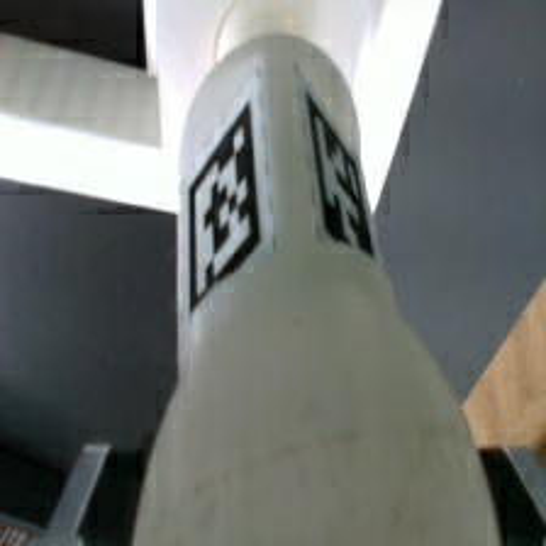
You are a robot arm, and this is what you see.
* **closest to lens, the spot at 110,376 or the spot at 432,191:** The spot at 432,191.
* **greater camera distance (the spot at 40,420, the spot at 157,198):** The spot at 40,420.
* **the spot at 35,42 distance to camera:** 6.6 inches.
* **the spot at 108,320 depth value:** 10.1 inches.
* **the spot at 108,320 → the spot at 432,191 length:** 8.2 inches.
